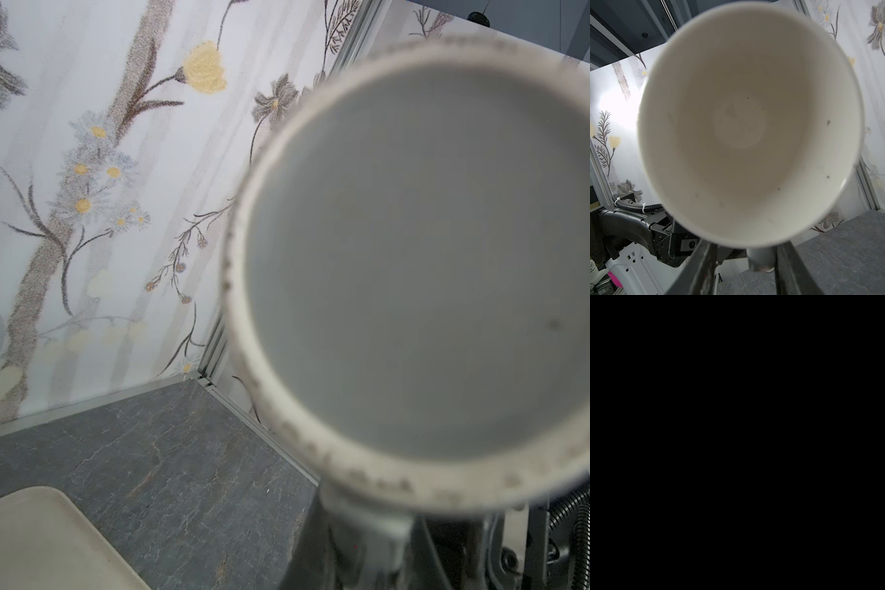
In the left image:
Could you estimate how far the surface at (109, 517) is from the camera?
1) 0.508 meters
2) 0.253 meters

1

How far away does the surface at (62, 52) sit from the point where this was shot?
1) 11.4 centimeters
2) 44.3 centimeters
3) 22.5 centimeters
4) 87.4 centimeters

2

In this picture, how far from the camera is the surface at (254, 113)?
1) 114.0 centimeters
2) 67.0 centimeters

2

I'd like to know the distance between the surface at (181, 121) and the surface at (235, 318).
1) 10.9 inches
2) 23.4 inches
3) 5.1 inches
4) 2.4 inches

2

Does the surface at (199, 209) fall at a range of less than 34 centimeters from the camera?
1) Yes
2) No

2

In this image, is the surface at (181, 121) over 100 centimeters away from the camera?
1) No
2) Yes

1

